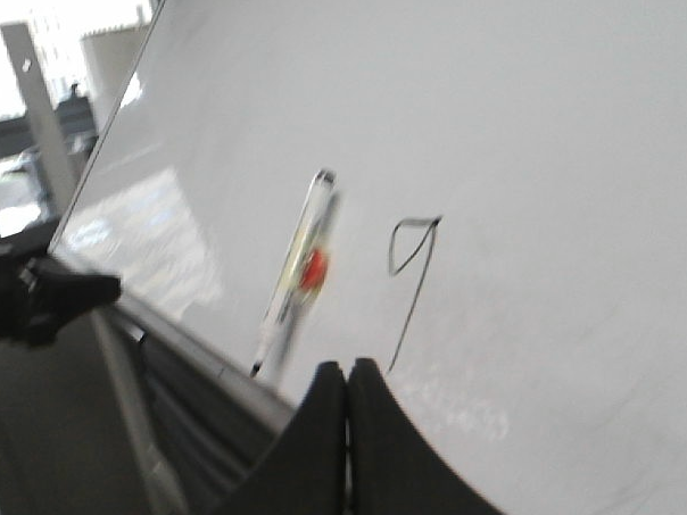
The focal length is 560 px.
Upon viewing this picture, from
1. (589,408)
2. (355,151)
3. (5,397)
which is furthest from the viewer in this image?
(5,397)

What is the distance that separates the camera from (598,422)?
0.781ft

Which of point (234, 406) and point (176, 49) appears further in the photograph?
point (176, 49)

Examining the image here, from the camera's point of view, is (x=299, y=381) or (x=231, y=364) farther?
(x=231, y=364)

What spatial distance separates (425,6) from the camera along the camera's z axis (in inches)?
15.61

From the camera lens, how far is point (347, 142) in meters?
0.413

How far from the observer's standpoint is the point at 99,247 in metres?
0.687

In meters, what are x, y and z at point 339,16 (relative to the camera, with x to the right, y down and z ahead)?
(-0.003, -0.201, 0.464)

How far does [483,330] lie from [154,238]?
16.27 inches

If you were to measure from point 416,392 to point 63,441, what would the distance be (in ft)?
3.492

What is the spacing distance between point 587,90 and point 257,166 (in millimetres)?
284

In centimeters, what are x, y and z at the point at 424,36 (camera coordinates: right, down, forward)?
(5.7, -15.4, 38.8)

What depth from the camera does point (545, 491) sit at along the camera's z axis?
0.800 feet

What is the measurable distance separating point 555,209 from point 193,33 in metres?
0.545

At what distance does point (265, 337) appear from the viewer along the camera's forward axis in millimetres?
375

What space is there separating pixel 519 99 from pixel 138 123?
54.8 centimetres

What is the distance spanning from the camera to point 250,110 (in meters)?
0.525

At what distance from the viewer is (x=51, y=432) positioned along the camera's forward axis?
111.4 centimetres

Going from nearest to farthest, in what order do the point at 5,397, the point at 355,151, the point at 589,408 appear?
the point at 589,408
the point at 355,151
the point at 5,397

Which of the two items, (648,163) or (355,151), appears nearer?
(648,163)

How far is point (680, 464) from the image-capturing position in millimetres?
214

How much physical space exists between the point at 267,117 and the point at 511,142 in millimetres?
256

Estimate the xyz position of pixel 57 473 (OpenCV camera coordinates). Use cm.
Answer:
(-57.7, 43.5, 114.0)
